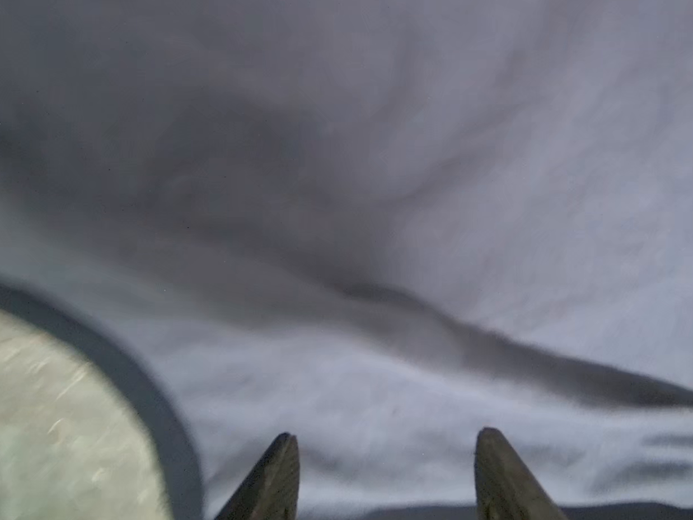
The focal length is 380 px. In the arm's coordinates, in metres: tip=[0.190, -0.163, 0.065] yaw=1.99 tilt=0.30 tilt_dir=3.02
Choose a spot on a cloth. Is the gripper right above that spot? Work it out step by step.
Cloth: pixel (415, 184)
Going straight down, the gripper lands at: (360, 357)
Error right in the picture ~ 0.020 m
Error up in the picture ~ 0.063 m
Picture right, in the arm's axes = (cos(yaw), sin(yaw)) = (cos(1.99), sin(1.99)) = (-0.407, 0.913)
Picture up, in the arm's axes = (-sin(yaw), cos(yaw)) = (-0.913, -0.407)
Move = error right * picture right + error up * picture up = 0.020 * (-0.407, 0.913) + 0.063 * (-0.913, -0.407) = (-0.066, -0.007) m
Goal = tip + move = (0.190, -0.163) + (-0.066, -0.007) = (0.124, -0.170) m
Length of the move = sqrt((-0.066)**2 + (-0.007)**2) = 0.066 m
Lined up (within 0.02 m)? 0.066 >= 0.02, so no
